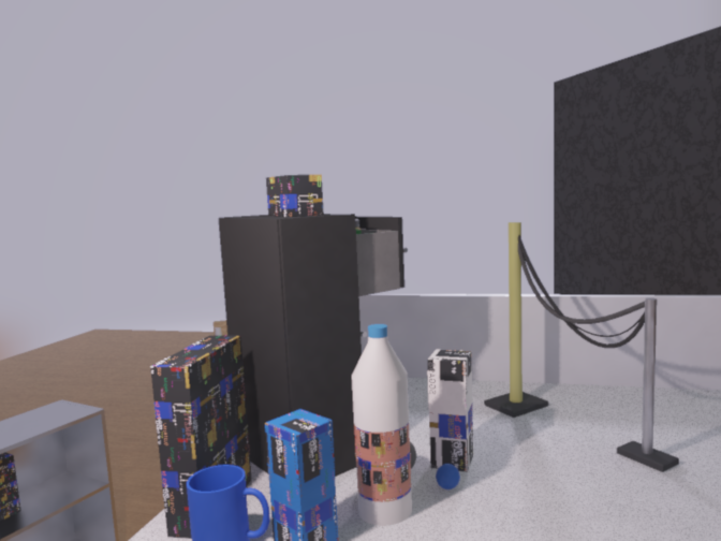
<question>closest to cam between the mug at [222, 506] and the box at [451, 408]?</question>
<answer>mug</answer>
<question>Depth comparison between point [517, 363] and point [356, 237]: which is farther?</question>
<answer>point [517, 363]</answer>
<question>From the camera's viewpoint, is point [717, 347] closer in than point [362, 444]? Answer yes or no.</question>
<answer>No</answer>
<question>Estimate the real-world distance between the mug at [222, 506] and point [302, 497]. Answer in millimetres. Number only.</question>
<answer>114</answer>
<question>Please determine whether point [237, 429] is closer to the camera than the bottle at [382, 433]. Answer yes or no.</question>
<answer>No</answer>
